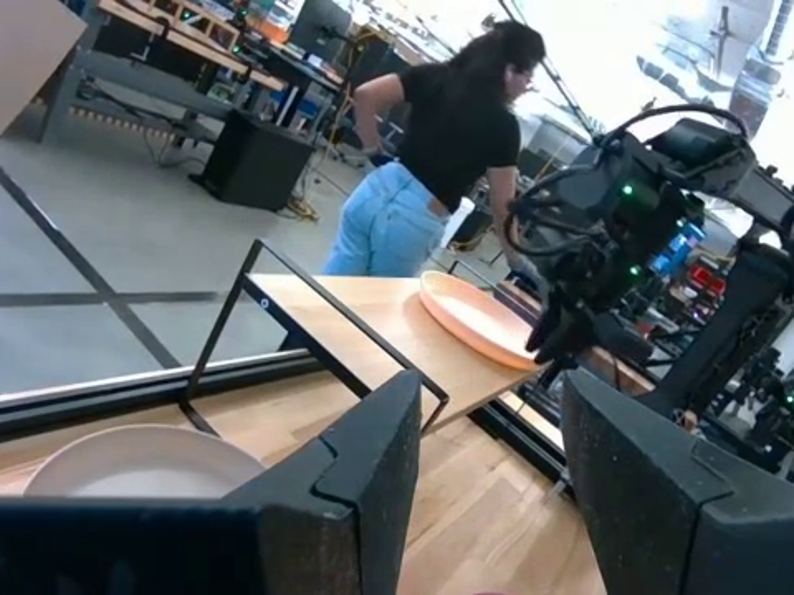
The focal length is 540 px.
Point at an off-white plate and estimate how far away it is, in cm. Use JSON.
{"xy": [133, 461], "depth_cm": 40.0}
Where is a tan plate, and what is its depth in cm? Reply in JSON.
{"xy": [492, 341], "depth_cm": 58.5}
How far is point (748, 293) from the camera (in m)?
0.647
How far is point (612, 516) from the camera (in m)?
0.081
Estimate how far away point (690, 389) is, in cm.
68.0
